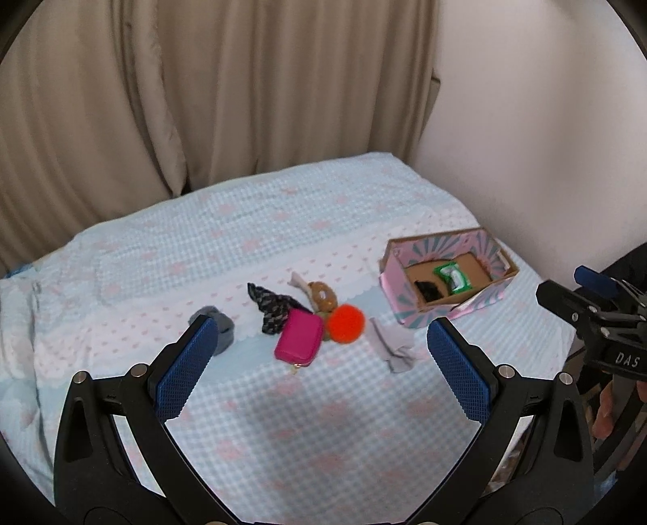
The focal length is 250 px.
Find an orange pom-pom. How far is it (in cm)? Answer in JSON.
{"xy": [345, 318], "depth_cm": 44.2}
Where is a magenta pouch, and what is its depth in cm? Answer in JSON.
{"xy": [299, 339], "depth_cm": 41.6}
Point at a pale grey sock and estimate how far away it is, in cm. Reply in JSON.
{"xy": [393, 347], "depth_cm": 44.7}
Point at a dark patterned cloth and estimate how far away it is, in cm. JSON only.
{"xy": [270, 307], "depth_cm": 46.0}
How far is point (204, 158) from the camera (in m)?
0.778
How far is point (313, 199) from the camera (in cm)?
74.6
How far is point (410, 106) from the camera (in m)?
0.968
